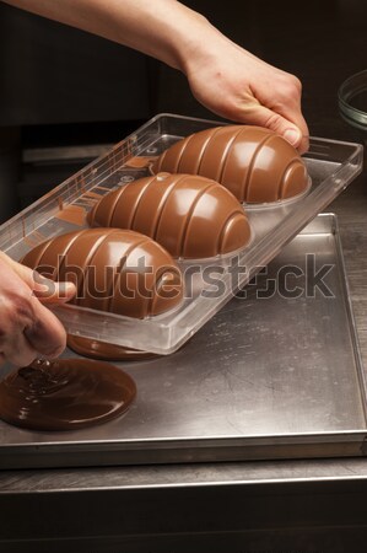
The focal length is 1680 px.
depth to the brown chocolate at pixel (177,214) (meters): 1.53
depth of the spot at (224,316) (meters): 1.64
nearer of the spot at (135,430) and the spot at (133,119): spot at (135,430)
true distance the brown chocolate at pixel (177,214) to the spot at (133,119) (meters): 0.77
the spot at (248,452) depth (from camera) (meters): 1.45
